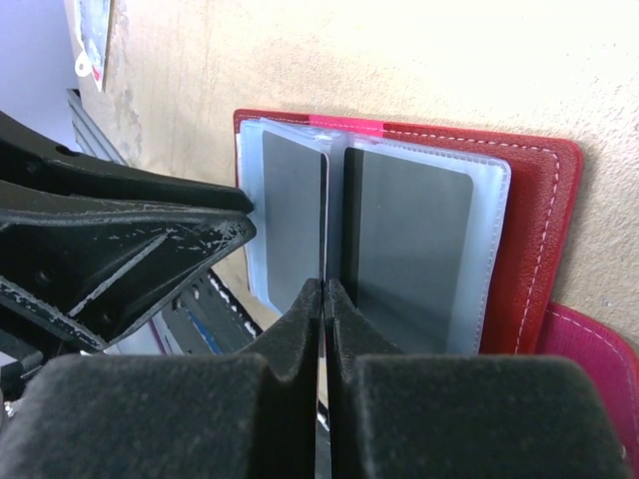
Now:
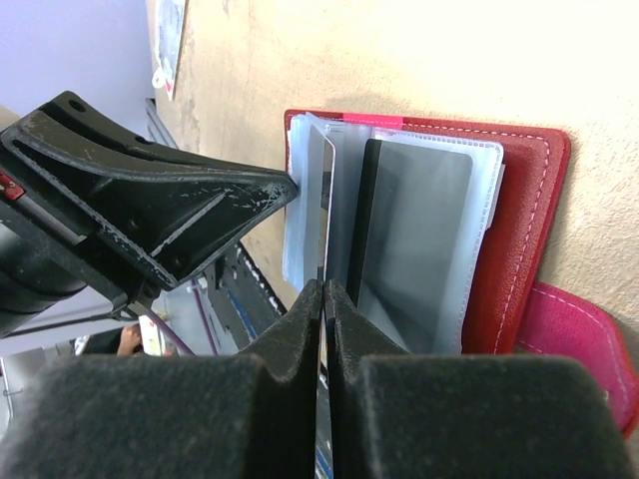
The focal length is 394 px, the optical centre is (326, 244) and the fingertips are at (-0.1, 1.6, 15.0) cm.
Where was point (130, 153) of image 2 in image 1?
[46, 173]
